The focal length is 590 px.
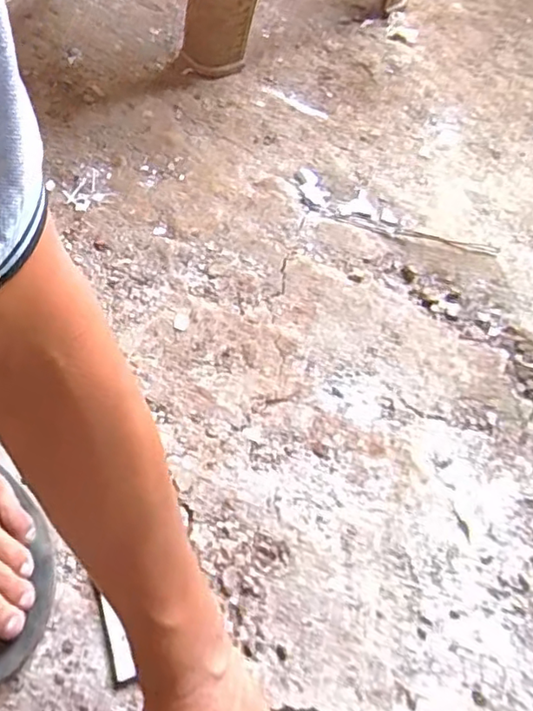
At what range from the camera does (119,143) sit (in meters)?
0.66

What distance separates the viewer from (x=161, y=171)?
0.66 metres

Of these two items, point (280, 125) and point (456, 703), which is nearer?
point (456, 703)

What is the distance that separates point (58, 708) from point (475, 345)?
482mm

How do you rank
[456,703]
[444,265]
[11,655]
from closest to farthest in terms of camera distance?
[11,655] < [456,703] < [444,265]

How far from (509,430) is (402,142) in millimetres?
342

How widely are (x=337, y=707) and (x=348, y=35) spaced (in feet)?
2.47

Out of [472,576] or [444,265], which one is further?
[444,265]

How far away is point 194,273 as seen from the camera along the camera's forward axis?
0.62 m

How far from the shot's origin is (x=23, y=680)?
0.49 meters

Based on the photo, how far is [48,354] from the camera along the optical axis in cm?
24.9

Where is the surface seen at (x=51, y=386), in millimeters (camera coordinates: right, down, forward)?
(-96, 11, 259)

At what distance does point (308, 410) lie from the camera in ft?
2.01

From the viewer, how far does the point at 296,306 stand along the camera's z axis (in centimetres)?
64.0

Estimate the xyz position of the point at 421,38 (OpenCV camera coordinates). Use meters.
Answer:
(0.219, -0.459, 0.828)

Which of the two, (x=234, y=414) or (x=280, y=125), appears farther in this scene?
(x=280, y=125)

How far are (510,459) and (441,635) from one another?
165mm

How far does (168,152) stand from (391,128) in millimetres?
295

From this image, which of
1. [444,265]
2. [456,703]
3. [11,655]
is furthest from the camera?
[444,265]

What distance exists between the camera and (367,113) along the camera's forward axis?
766 millimetres

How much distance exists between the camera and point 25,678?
1.594ft

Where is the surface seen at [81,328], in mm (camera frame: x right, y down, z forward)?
(-83, -14, 256)

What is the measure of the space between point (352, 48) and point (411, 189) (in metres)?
0.24
